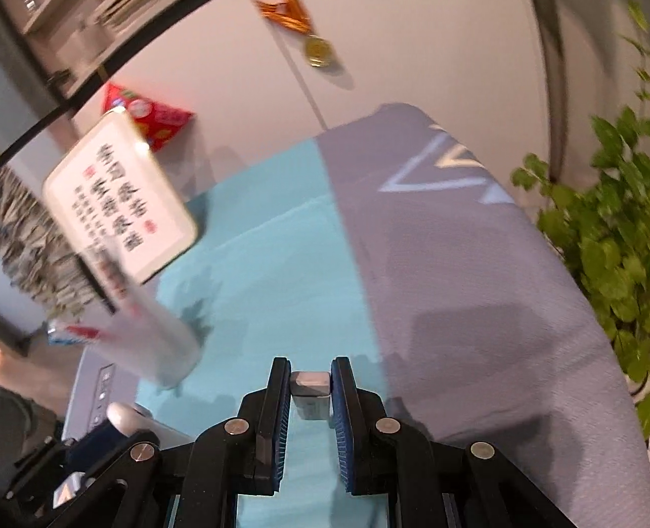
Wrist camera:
how much further is the surface at x=215, y=33 than the surface at x=335, y=312 from the cam
No need to be exact.

21 centimeters.

Of the two, the surface at x=393, y=179 and the pen cup at x=160, y=345, which one is farther back?

The surface at x=393, y=179.

Need to know the nearer one: the surface at x=347, y=306 or the surface at x=517, y=91.

The surface at x=347, y=306.

Between the surface at x=463, y=306 and the surface at x=332, y=327, which is nearer the lens?

The surface at x=463, y=306.

